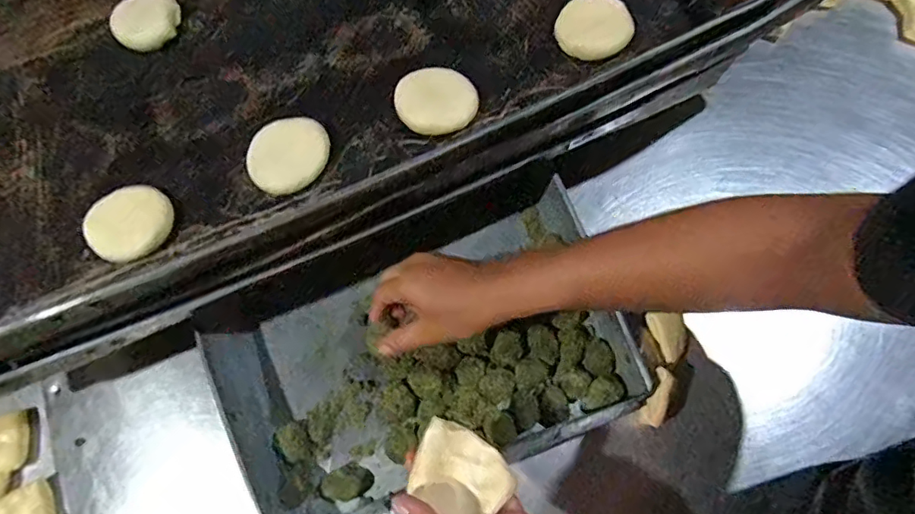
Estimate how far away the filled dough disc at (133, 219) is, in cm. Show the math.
Opposite edges: (81, 224), (174, 224)
Physical size ~ 7.9 cm
Size in pixels = 174 - 81 = 93 px
Focal length ~ 550 px
Depth = focal length * physical size / size in pixels = 550 * 7.9 / 93 = 46.7 cm
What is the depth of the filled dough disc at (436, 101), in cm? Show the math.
Opposite edges: (393, 101), (479, 101)
Physical size ~ 7.8 cm
Size in pixels = 479 - 393 = 86 px
Depth = focal length * physical size / size in pixels = 550 * 7.8 / 86 = 49.9 cm
